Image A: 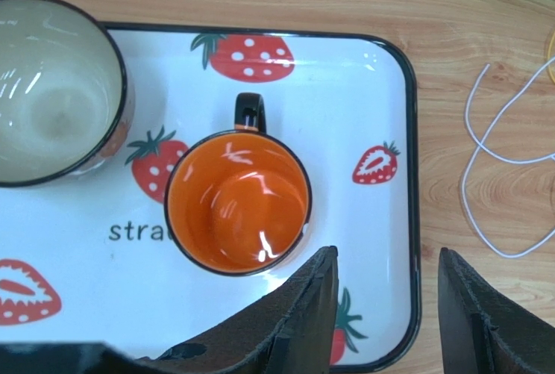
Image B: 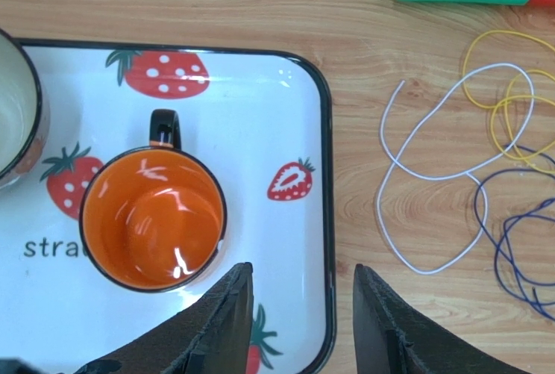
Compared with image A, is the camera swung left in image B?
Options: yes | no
no
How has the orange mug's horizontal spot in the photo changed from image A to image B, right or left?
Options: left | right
left
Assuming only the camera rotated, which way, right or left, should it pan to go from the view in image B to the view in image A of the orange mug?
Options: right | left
left
